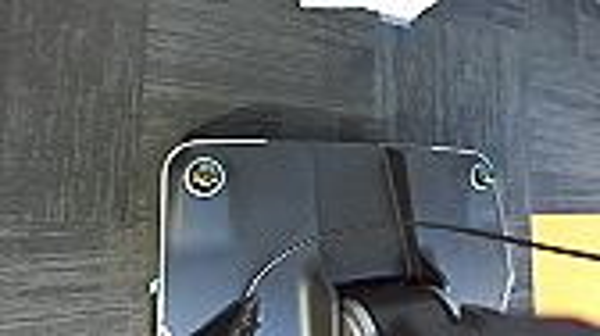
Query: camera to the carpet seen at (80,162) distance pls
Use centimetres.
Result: 64.8 cm
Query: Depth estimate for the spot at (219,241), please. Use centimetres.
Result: 45.3 cm
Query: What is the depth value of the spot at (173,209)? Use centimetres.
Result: 43.7 cm
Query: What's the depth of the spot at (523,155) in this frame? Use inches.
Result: 45.6 in
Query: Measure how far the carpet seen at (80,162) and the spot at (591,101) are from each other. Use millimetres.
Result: 1871 mm
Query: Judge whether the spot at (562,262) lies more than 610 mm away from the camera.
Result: yes
